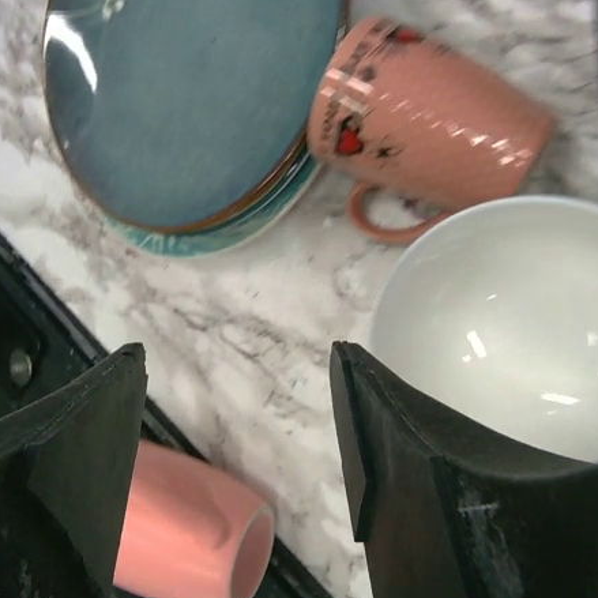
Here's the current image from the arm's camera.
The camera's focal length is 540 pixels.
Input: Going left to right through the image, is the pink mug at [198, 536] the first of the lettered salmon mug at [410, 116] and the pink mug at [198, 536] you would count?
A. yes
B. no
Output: A
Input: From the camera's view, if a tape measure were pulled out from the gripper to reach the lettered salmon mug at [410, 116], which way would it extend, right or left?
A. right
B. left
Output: A
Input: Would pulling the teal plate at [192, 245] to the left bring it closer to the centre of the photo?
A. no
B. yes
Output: A
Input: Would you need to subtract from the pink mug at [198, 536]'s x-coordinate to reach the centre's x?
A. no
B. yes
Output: A
